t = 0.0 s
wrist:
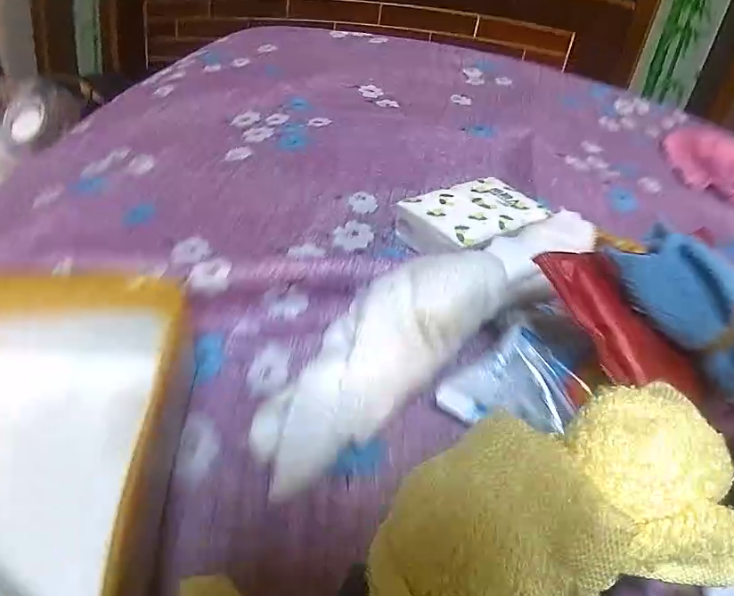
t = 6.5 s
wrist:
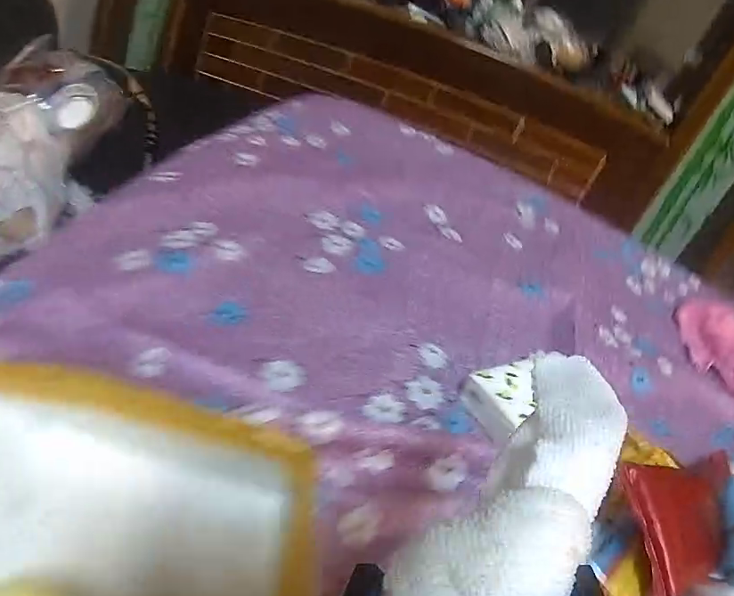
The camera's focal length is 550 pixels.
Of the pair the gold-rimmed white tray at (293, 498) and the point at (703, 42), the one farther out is the point at (703, 42).
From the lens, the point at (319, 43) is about 44.8 inches away.
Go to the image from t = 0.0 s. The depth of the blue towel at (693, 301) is 6.6 inches.
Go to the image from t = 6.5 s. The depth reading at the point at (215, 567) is 8.3 inches.
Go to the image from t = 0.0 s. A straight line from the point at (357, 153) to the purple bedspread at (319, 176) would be 1.7 inches long.
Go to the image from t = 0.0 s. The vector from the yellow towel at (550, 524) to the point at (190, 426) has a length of 6.2 inches.
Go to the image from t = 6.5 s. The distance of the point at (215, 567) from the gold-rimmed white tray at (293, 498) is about 1.9 inches.
